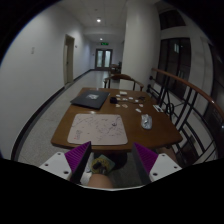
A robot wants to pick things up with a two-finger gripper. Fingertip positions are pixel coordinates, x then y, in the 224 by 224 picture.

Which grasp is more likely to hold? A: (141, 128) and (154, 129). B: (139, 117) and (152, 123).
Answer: B

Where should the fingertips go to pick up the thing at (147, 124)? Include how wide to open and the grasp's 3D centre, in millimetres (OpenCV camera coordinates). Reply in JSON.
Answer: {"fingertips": [[139, 119], [153, 123]], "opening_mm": 89, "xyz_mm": [202, 58, 488]}

